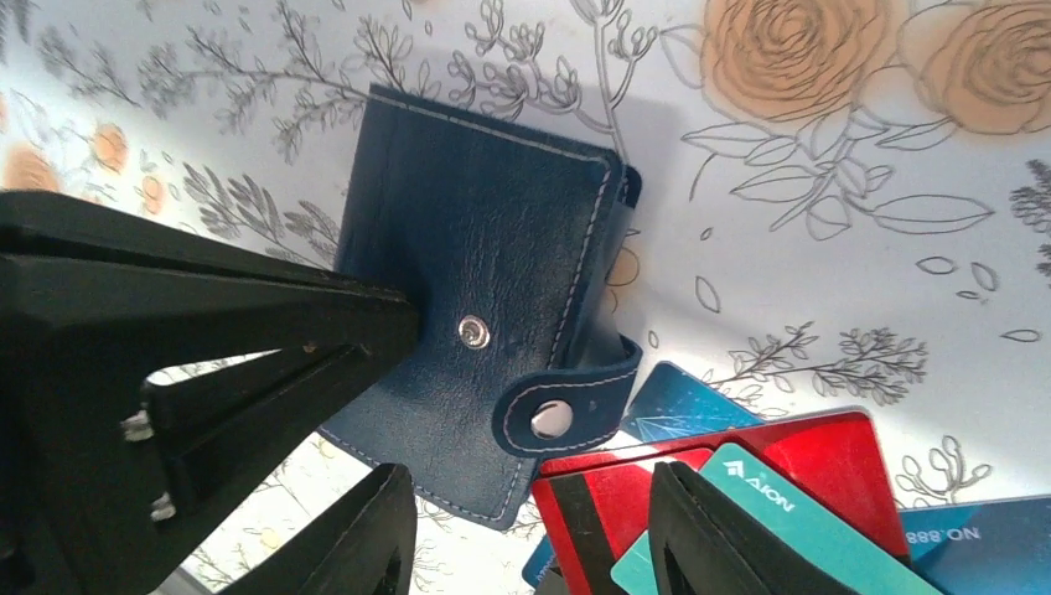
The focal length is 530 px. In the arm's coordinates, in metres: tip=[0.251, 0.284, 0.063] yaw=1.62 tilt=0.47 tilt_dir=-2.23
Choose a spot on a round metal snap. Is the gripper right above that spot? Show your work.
Round metal snap: pixel (553, 418)
Going straight down, the gripper lands at: (585, 434)
Error right in the image ≈ -0.006 m
Error up in the image ≈ 0.004 m
Image right, in the arm's axes = (cos(yaw), sin(yaw)) = (cos(1.62), sin(1.62)) = (-0.049, 0.999)
Image up, in the arm's axes = (-sin(yaw), cos(yaw)) = (-0.999, -0.049)
Move = error right · image right + error up · image up = -0.006 · (-0.049, 0.999) + 0.004 · (-0.999, -0.049) = (-0.004, -0.006) m
Target = tip + move = (0.251, 0.284) + (-0.004, -0.006) = (0.247, 0.278) m
Length of the move = √((-0.004)² + (-0.006)²) = 0.007 m
Lined up (within 0.02 m)? 0.007 < 0.02, so yes
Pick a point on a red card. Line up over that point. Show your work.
Red card: pixel (819, 449)
Going straight down, the gripper lands at: (585, 434)
Error right in the image ≈ 0.050 m
Error up in the image ≈ -0.007 m
Image right, in the arm's axes = (cos(yaw), sin(yaw)) = (cos(1.62), sin(1.62)) = (-0.049, 0.999)
Image up, in the arm's axes = (-sin(yaw), cos(yaw)) = (-0.999, -0.049)
Move = error right · image right + error up · image up = 0.050 · (-0.049, 0.999) + (-0.007) · (-0.999, -0.049) = (0.005, 0.050) m
Target = tip + move = (0.251, 0.284) + (0.005, 0.050) = (0.256, 0.334) m
Length of the move = √(0.005² + 0.050²) = 0.050 m
Lined up before moving (within 0.02 m)? 0.050 ≥ 0.02, so no
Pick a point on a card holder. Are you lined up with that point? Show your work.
Card holder: pixel (491, 203)
Going straight down, the gripper lands at: (585, 434)
Error right in the image ≈ -0.023 m
Error up in the image ≈ 0.052 m
Image right, in the arm's axes = (cos(yaw), sin(yaw)) = (cos(1.62), sin(1.62)) = (-0.049, 0.999)
Image up, in the arm's axes = (-sin(yaw), cos(yaw)) = (-0.999, -0.049)
Move = error right · image right + error up · image up = -0.023 · (-0.049, 0.999) + 0.052 · (-0.999, -0.049) = (-0.051, -0.026) m
Target = tip + move = (0.251, 0.284) + (-0.051, -0.026) = (0.200, 0.258) m
Length of the move = √((-0.051)² + (-0.026)²) = 0.057 m
Lined up (within 0.02 m)? 0.057 ≥ 0.02, so no
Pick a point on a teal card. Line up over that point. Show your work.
Teal card: pixel (797, 520)
Going straight down, the gripper lands at: (585, 434)
Error right in the image ≈ 0.046 m
Error up in the image ≈ -0.025 m
Image right, in the arm's axes = (cos(yaw), sin(yaw)) = (cos(1.62), sin(1.62)) = (-0.049, 0.999)
Image up, in the arm's axes = (-sin(yaw), cos(yaw)) = (-0.999, -0.049)
Move = error right · image right + error up · image up = 0.046 · (-0.049, 0.999) + (-0.025) · (-0.999, -0.049) = (0.023, 0.047) m
Target = tip + move = (0.251, 0.284) + (0.023, 0.047) = (0.274, 0.331) m
Length of the move = √(0.023² + 0.047²) = 0.052 m
Lined up before moving (within 0.02 m)? 0.052 ≥ 0.02, so no
